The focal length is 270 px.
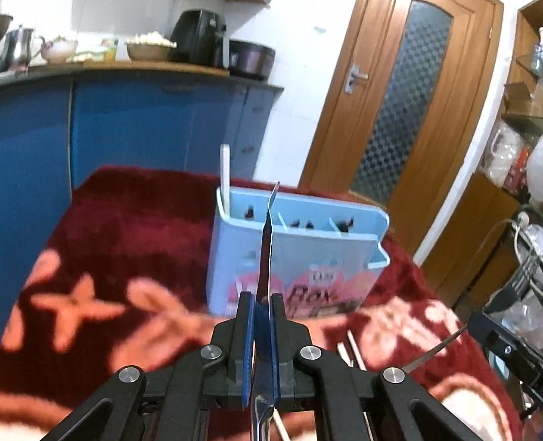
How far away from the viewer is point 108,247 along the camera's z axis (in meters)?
0.269

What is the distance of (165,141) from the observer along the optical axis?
0.762 metres

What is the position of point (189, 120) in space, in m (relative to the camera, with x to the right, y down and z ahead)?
(-0.276, -0.342, 0.833)

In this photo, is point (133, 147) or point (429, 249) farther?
point (429, 249)

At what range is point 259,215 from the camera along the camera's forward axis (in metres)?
0.266

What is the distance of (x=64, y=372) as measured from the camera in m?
0.135

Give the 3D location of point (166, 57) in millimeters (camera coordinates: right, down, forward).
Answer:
(-383, -608, 795)

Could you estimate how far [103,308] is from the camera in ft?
0.658

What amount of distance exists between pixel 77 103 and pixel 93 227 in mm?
338

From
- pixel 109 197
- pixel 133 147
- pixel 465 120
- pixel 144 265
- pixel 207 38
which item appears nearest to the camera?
pixel 144 265

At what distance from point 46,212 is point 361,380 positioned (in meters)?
0.644

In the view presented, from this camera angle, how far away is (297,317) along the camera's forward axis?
0.272 metres

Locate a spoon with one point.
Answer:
[265, 255]

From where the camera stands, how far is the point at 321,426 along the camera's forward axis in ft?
0.172

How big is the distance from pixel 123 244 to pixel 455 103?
5.247ft

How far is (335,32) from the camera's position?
46.67 inches

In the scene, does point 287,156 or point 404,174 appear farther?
point 287,156

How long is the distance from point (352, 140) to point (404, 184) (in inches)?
15.48
